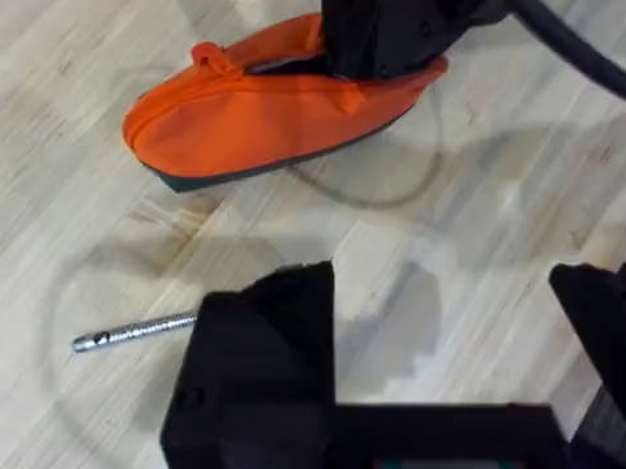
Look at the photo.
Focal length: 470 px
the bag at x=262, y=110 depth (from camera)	0.290 meters
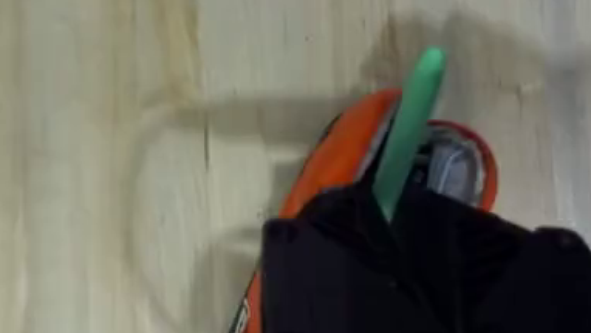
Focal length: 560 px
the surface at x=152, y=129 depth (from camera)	0.392 meters
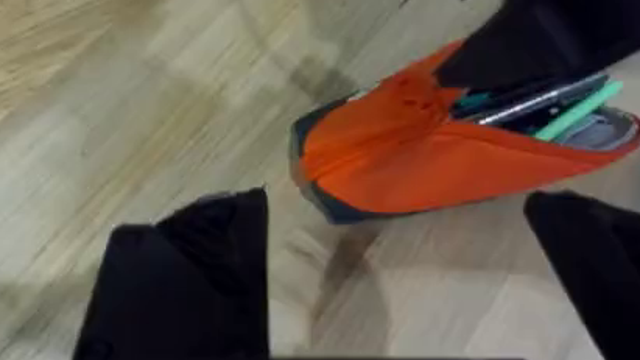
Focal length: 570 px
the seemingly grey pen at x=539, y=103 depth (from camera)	0.398 meters
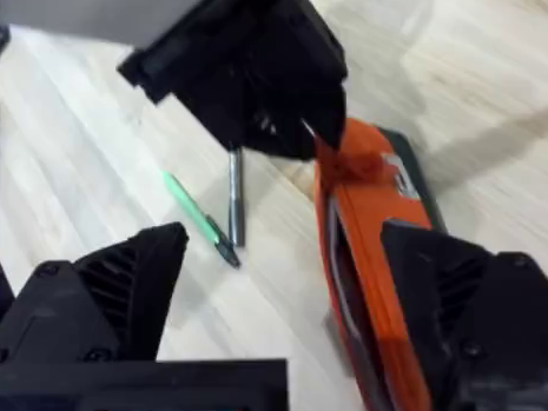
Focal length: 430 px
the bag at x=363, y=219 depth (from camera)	0.259 meters
